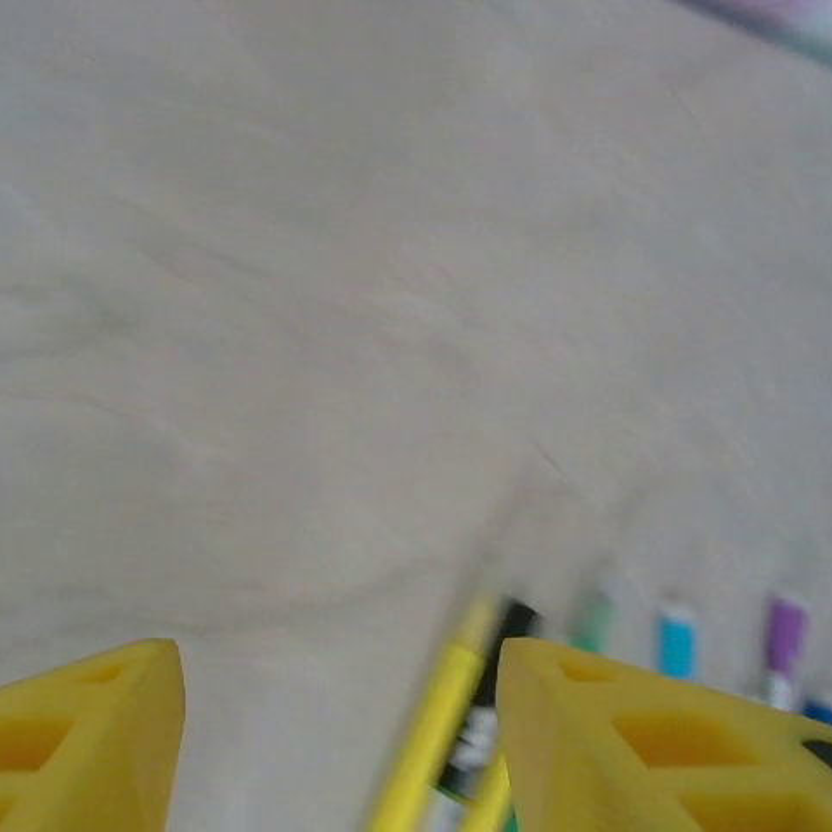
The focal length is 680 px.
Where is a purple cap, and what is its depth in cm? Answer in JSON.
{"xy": [786, 607], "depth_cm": 32.9}
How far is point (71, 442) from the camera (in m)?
0.255
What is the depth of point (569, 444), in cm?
31.4
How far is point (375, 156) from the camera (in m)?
0.300
